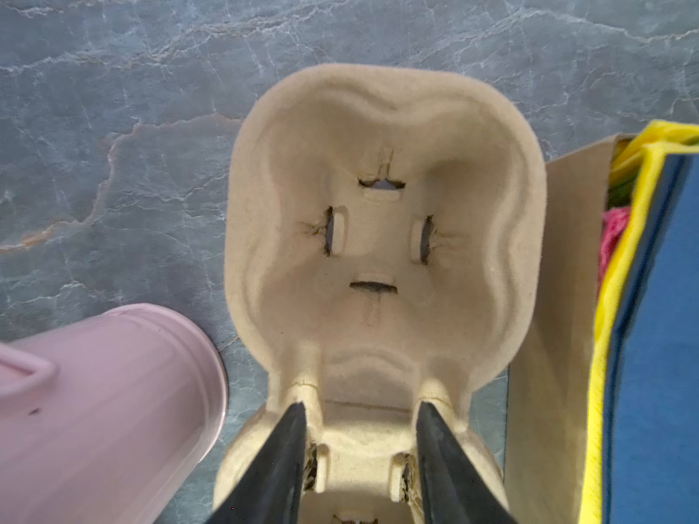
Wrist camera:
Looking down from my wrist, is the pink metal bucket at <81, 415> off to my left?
yes

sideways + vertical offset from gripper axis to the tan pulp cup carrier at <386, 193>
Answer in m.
0.014 to the right, 0.050 up

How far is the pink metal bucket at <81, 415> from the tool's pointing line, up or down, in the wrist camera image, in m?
0.004 up

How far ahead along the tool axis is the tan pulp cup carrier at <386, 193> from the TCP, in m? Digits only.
0.069

